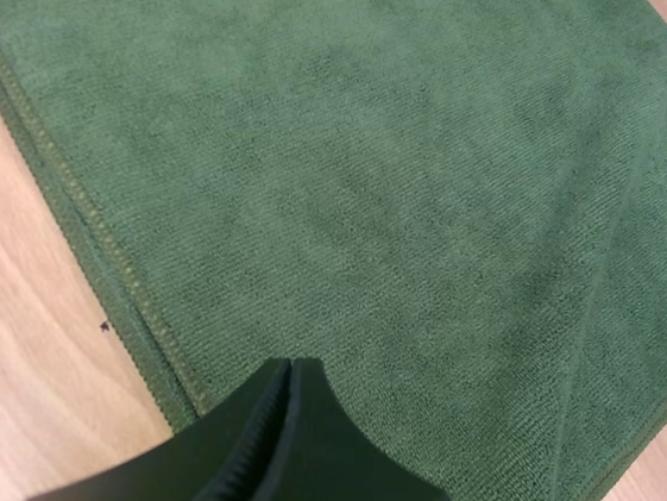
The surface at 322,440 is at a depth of 74 mm.
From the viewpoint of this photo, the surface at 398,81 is 237 mm away.
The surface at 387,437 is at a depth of 179 mm.
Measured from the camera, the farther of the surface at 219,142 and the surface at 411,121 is the surface at 411,121.
